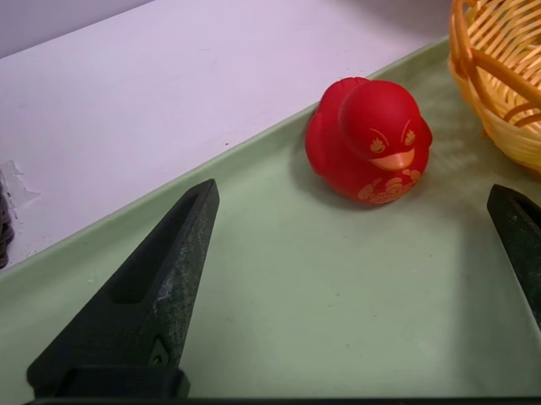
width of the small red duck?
4.5 cm

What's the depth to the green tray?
12.0 cm

